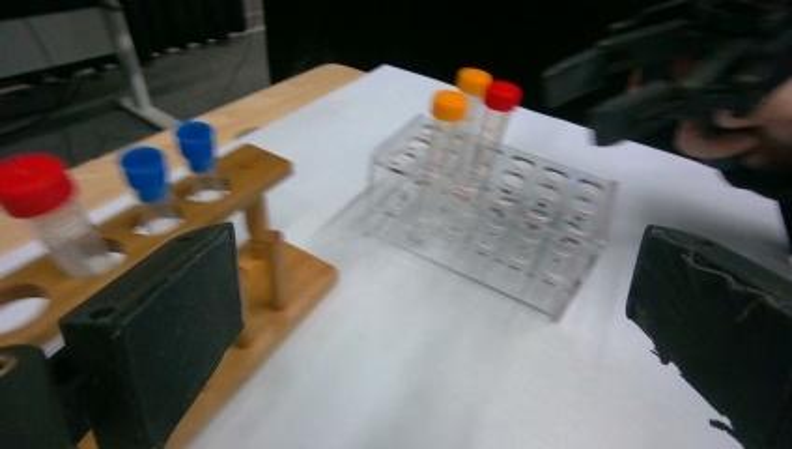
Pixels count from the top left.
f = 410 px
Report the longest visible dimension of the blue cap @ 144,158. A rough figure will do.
It's about 2 centimeters long.
